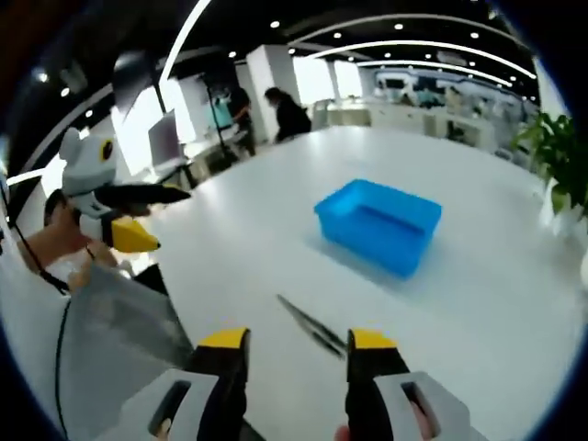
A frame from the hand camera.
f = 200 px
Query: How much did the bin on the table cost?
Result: I can't tell what the bin cost from this photo.
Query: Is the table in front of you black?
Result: No, it's white.
Query: Which lies at the greater depth: the tweezers seen at [312, 325] or the container seen at [378, 221]?
Result: The container.
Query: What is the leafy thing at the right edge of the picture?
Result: It is a green plant in a white pot.
